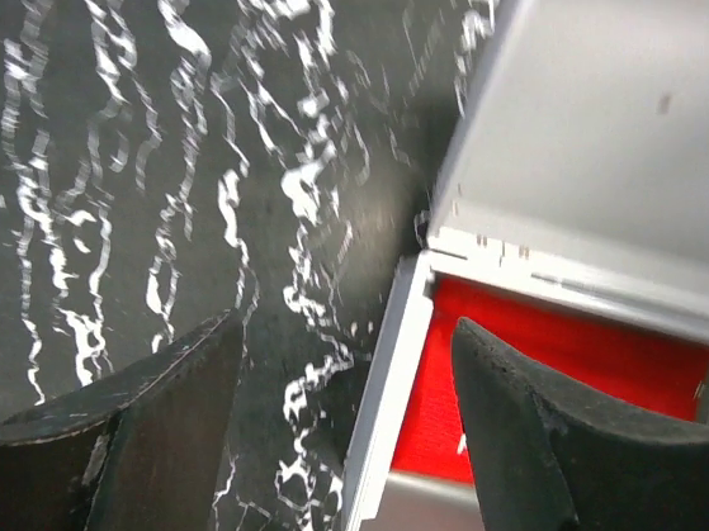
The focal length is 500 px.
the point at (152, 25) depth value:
35.7 centimeters.
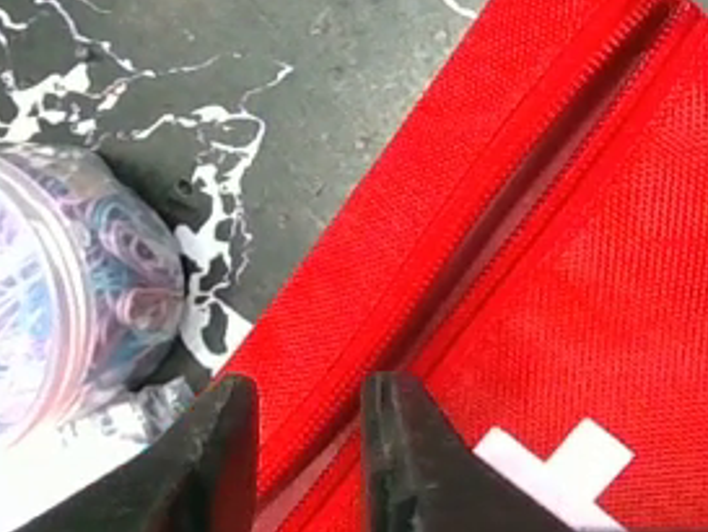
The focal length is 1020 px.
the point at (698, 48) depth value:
18.9 centimeters.
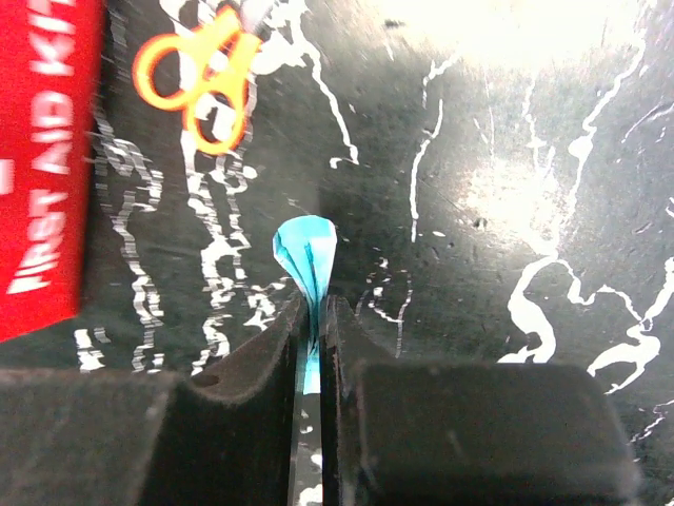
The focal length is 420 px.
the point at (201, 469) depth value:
4.8 centimeters.
